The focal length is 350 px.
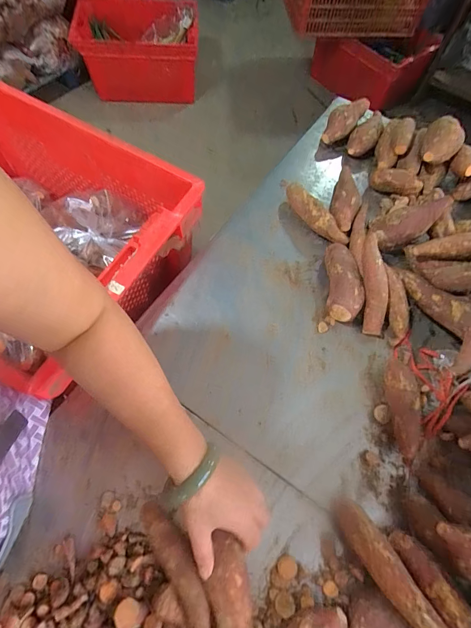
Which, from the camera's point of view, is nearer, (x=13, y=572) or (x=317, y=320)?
(x=13, y=572)

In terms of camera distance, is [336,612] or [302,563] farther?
[302,563]

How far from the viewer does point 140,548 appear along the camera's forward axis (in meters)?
0.427

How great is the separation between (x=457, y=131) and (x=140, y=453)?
0.776 m

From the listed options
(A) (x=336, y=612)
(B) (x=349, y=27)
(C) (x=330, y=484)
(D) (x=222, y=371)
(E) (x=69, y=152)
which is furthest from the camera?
(B) (x=349, y=27)

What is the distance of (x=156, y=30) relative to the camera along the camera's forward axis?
192.9 centimetres

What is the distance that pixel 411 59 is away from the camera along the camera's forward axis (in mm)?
1922

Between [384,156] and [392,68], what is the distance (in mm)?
1693

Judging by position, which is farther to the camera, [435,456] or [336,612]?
[435,456]

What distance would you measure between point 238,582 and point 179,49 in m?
1.949

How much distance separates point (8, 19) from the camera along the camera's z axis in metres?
1.456

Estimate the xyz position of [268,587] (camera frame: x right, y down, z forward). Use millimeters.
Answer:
(41, 336, 424)

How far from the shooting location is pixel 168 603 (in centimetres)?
39.1

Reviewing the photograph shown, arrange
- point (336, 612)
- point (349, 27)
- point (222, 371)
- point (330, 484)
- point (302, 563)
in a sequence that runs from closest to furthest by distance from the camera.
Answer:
point (336, 612)
point (302, 563)
point (330, 484)
point (222, 371)
point (349, 27)

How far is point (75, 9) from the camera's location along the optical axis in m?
1.736

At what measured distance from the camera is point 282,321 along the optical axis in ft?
1.874

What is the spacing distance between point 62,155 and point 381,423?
0.754 metres

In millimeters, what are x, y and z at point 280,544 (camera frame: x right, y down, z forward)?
(57, 296, 442)

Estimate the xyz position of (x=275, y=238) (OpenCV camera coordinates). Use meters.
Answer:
(0.074, -0.142, 0.648)

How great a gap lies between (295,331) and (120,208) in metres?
0.404

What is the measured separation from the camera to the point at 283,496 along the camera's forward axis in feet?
1.548

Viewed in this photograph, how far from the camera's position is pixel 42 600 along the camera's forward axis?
0.396 m

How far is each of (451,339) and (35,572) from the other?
0.678m
